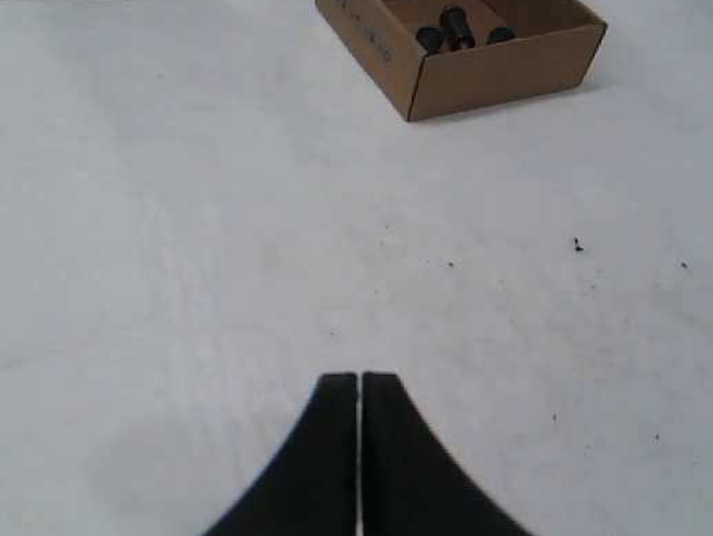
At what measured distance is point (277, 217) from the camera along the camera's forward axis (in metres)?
0.360

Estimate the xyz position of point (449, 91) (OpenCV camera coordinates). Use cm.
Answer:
(5.9, -11.2, 42.9)

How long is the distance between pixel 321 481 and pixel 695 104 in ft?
1.660

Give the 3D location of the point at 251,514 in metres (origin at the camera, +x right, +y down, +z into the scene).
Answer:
(-0.011, 0.027, 0.075)

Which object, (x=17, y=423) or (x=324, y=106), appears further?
(x=324, y=106)

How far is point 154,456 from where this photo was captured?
268mm

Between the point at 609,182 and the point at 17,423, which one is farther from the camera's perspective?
the point at 609,182

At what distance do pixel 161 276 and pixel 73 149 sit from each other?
0.336 ft

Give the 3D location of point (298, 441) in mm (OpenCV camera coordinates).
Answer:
(-8, 23, 92)

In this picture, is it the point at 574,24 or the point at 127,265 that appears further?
the point at 574,24

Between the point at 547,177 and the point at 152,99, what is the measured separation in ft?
0.802

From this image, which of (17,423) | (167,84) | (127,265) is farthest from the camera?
(167,84)

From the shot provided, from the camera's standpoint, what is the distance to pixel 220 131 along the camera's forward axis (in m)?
0.398

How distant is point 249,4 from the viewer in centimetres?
49.3

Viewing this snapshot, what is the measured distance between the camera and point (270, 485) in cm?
8.2

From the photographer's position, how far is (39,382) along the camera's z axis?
0.919 ft

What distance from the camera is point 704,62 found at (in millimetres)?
538

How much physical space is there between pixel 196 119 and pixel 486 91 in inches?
7.42

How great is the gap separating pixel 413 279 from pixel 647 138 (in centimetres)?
22.2

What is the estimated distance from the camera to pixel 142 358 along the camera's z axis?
0.294 meters

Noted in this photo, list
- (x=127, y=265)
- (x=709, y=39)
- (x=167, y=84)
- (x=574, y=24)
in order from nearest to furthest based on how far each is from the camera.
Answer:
1. (x=127, y=265)
2. (x=167, y=84)
3. (x=574, y=24)
4. (x=709, y=39)

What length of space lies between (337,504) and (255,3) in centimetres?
47.9

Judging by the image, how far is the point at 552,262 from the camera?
1.213ft
